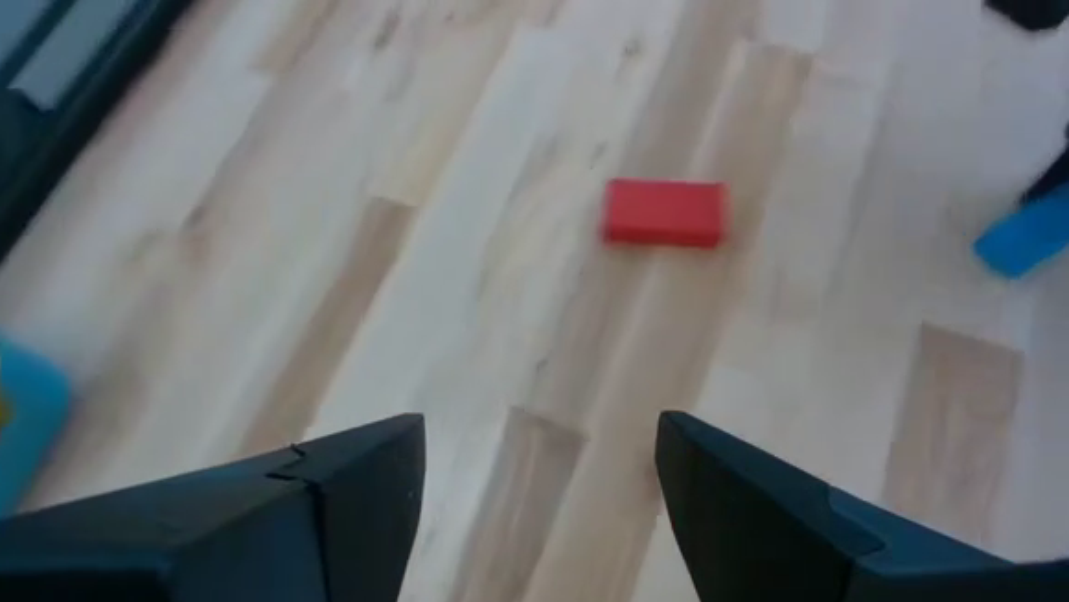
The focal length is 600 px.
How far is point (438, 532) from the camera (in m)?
0.282
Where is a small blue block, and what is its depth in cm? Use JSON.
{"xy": [1025, 238], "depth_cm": 28.2}
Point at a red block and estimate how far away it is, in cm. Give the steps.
Position in the image: (661, 212)
Edge pixels: (606, 210), (726, 216)
Span in the image = √((726 − 606)² + (216 − 210)²) = 120 px
Real span ≈ 6.1 cm
Distance from the camera = focal length × real span / span in the image = 600 × 6.1 / 120 = 30.5 cm
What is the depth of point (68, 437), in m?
0.317
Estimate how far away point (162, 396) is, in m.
0.319
